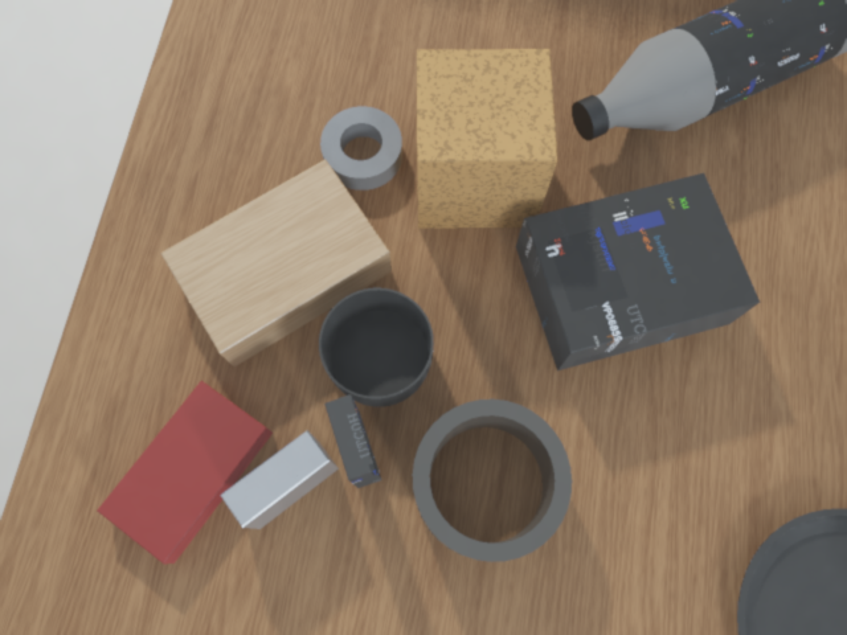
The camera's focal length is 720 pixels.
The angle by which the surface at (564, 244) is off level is 0 degrees.
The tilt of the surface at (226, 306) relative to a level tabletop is 0 degrees.
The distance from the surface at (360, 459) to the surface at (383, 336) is 11cm.
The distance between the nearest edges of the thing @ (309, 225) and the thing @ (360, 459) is 7cm.
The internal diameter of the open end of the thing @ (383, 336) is 7cm.
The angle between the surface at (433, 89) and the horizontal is 0 degrees.
